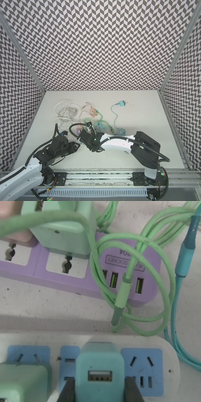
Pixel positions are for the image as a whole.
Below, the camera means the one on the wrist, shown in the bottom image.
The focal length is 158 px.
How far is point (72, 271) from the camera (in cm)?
13.2
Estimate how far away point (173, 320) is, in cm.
15.3
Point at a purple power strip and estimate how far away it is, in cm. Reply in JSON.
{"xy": [66, 278], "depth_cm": 13.1}
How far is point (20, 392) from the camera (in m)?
0.082
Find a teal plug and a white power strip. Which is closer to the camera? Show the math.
Teal plug: at (98, 361), depth ≈ 8.2 cm
White power strip: at (168, 361), depth ≈ 12.0 cm
Depths: 8.2 < 12.0
Closer: teal plug
